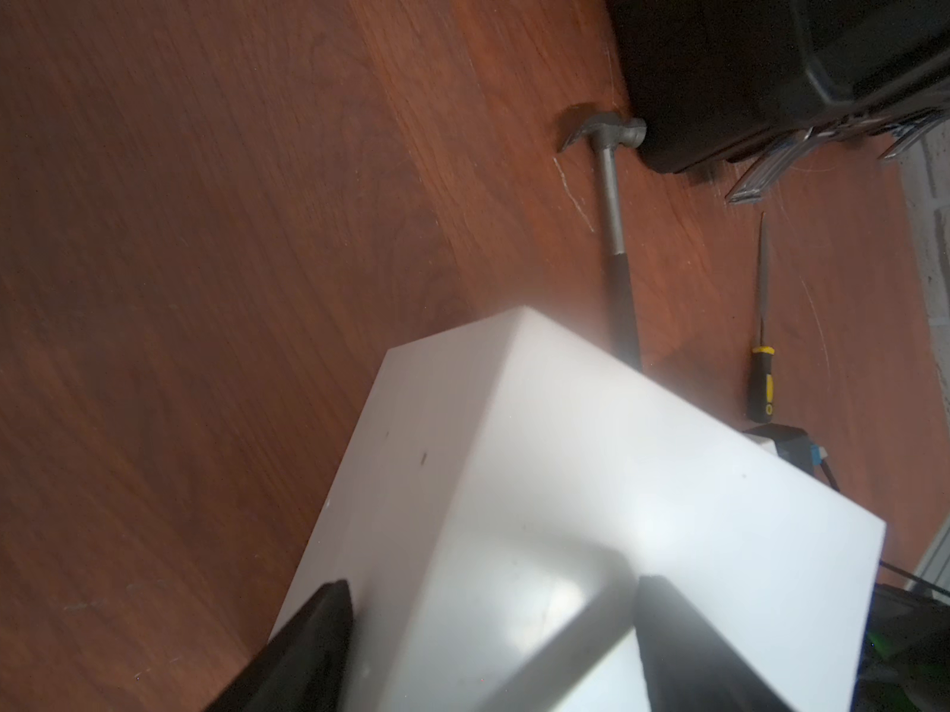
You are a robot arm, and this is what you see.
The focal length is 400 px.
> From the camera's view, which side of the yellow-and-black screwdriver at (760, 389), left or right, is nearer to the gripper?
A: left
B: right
A
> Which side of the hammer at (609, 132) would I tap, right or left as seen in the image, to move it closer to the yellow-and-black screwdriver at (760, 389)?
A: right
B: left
B
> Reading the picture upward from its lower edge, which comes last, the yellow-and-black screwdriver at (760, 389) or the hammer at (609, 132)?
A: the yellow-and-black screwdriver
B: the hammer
B
